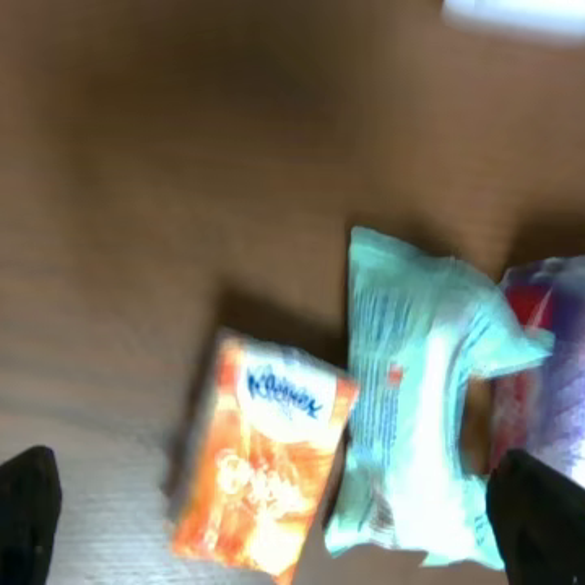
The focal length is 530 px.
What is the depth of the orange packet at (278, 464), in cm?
17.9
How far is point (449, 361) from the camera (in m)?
0.17
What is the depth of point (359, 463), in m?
0.19
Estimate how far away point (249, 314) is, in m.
0.20
